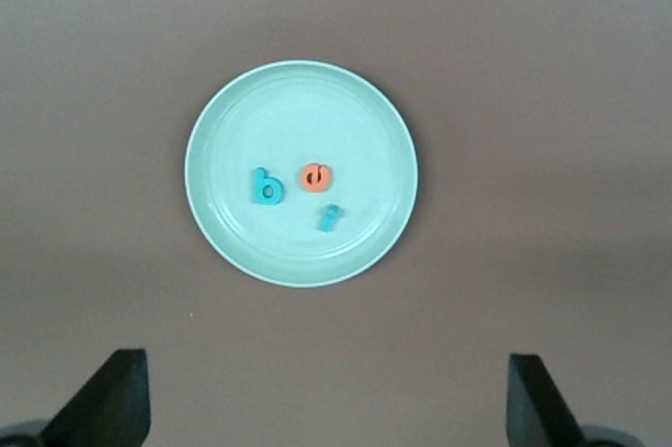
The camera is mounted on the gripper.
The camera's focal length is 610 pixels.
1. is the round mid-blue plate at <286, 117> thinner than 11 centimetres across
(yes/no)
No
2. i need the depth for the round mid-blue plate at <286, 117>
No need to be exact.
Roughly 53 centimetres from the viewpoint.
